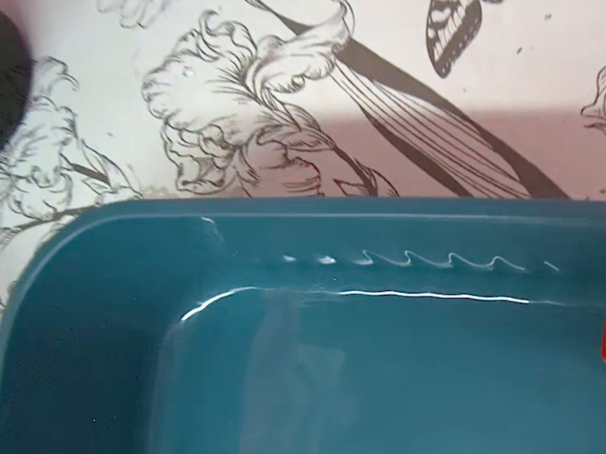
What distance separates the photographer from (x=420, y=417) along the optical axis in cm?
19.6

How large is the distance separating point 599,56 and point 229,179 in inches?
6.56

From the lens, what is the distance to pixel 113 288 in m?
0.228

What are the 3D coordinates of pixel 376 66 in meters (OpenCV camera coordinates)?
(0.034, -0.064, 0.245)

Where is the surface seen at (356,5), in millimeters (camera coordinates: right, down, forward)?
(27, -90, 257)

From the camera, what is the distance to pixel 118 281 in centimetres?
22.7

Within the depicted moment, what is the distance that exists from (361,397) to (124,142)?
169 millimetres

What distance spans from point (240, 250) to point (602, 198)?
0.136m

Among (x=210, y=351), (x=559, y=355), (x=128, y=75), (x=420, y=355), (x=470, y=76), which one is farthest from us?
(x=128, y=75)

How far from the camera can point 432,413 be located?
0.194m

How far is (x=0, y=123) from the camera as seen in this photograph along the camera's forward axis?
0.337 meters

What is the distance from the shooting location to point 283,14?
0.275m

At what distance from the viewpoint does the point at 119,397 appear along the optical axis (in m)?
0.240

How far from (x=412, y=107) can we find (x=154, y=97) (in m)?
0.131

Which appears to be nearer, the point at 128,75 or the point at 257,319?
the point at 257,319

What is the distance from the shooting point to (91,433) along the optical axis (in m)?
0.233

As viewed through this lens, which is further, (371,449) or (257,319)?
(257,319)

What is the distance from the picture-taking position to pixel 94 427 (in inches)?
9.18

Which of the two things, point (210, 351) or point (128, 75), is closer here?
point (210, 351)

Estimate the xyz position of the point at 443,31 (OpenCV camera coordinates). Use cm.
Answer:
(6.1, -7.7, 23.3)

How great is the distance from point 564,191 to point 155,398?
0.189 m

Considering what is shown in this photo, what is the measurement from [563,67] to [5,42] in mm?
276

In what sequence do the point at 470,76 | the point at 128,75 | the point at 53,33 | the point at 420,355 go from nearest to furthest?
the point at 420,355
the point at 470,76
the point at 128,75
the point at 53,33
